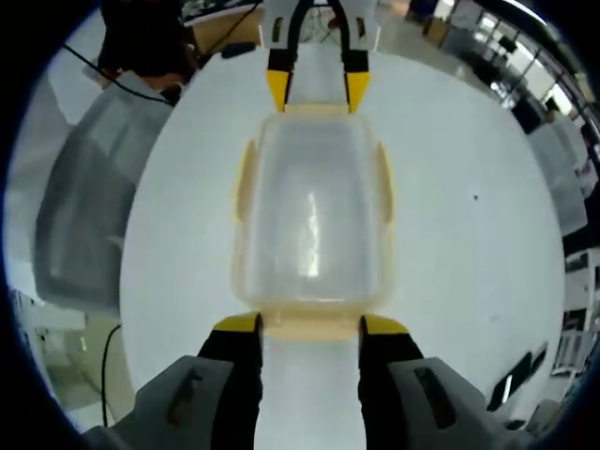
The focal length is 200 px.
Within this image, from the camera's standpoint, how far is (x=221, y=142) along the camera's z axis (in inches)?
10.56

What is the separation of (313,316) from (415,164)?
0.27 meters

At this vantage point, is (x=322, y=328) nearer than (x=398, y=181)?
Yes

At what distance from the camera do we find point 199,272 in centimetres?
21.4

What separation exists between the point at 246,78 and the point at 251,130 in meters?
0.18

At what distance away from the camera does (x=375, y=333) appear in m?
0.08

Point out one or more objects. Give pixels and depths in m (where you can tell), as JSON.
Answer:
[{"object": "side latches", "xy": [383, 184]}, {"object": "chair", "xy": [89, 216]}, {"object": "container", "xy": [314, 216], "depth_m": 0.192}]

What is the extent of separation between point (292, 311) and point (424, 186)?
0.831 ft

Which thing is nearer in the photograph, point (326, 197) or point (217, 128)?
point (326, 197)

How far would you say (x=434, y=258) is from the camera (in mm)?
223

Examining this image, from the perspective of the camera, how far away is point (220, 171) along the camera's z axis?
25.3 cm

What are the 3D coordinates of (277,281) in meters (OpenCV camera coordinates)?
(-0.028, 0.050, 0.178)

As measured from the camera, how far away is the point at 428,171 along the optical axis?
0.860 ft

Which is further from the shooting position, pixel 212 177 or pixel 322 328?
pixel 212 177

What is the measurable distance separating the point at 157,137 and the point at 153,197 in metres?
0.15

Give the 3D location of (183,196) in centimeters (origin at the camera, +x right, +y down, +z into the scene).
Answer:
(-17.9, -4.4, 24.2)

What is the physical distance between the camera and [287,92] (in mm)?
157

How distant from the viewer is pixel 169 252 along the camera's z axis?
0.718ft
